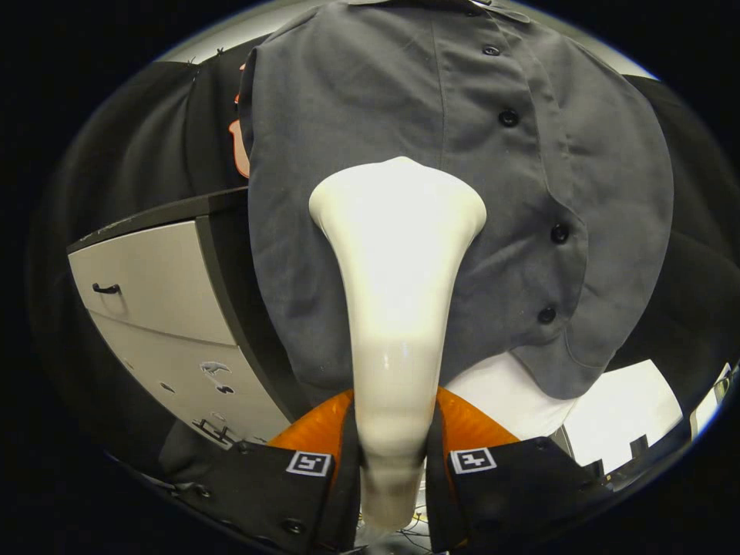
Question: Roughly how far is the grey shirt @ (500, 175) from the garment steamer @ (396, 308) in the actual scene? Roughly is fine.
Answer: About 129 mm apart.

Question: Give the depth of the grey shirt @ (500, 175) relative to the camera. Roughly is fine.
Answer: Looks like 145 mm.

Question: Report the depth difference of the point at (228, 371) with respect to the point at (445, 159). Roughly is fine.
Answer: The point at (228, 371) is farther by 119 mm.

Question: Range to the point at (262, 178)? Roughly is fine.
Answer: Depth: 154 mm.

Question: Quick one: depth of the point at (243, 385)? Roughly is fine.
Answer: That's 285 mm.

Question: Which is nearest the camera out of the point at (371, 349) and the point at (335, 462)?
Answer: The point at (335, 462), by the look of it.

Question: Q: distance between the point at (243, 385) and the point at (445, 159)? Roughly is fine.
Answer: Approximately 372 mm.

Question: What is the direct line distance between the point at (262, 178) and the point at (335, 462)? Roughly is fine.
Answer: ~188 mm

